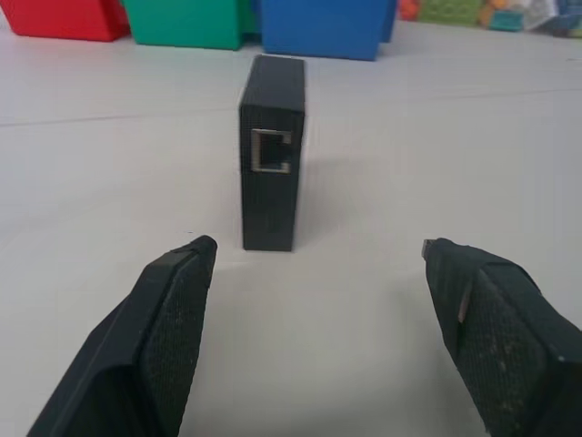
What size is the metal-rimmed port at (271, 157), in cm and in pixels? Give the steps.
Actual size ≈ 1.3 cm
Edges: (271, 130), (271, 172)
Apparent size = 172 - 130 = 42 px
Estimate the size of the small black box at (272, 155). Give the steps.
Actual size ≈ 7.0 cm
Edges: (272, 56), (272, 249)
Apparent size = 249 - 56 = 193 px
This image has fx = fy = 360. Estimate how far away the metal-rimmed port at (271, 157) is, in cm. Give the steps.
Depth = focal length · actual size / apparent size = 360 · 1.3 / 42 = 11.1 cm
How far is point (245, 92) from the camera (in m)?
0.103
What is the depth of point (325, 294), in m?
0.113
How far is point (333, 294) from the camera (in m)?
0.113
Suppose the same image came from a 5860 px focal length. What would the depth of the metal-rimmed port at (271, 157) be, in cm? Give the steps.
Depth = focal length · actual size / apparent size = 5860 · 1.3 / 42 = 181.4 cm
